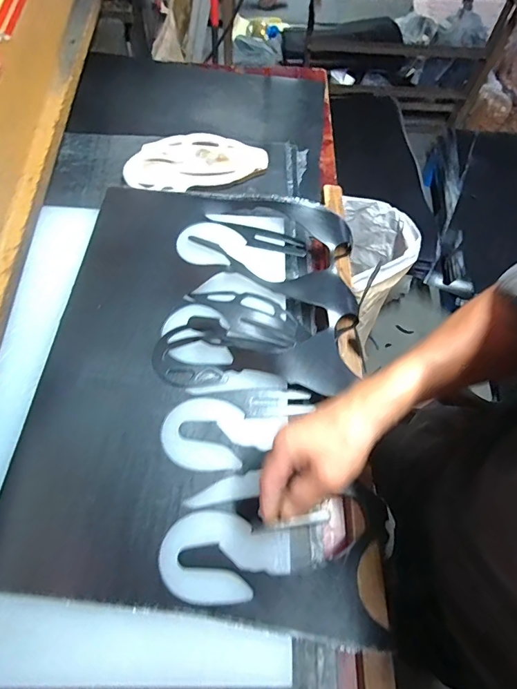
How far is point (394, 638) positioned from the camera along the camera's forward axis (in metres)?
0.433

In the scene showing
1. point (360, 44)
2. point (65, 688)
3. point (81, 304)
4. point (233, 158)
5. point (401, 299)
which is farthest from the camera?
point (360, 44)

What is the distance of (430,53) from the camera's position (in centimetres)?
178.2

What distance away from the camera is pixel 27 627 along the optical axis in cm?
40.0

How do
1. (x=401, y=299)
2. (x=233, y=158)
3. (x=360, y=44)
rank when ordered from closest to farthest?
(x=233, y=158) → (x=401, y=299) → (x=360, y=44)

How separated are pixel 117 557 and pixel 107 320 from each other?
292mm

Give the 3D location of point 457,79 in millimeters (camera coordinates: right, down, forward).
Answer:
(919, -1229, 1853)

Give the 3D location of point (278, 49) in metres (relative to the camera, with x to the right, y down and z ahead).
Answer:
(0.095, -1.431, 1.941)

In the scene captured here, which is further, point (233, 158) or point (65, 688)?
point (233, 158)

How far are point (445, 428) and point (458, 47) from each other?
199.5 centimetres

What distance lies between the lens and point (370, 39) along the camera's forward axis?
1.824 meters

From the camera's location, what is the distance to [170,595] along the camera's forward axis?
424 millimetres

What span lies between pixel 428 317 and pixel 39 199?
1.435 metres

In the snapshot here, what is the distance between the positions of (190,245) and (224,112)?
0.365 m

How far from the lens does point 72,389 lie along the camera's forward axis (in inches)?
19.96

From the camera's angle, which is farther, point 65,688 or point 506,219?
point 506,219

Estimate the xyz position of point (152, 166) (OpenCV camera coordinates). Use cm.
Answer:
(-18.0, -30.3, 68.1)

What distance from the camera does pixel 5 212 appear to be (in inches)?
20.84

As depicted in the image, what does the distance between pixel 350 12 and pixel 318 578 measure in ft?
9.056

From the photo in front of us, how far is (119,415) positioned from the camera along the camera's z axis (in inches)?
19.56

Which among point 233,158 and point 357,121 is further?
point 357,121

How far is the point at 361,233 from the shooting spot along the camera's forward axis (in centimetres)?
120.8

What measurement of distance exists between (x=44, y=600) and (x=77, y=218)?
51.7 centimetres
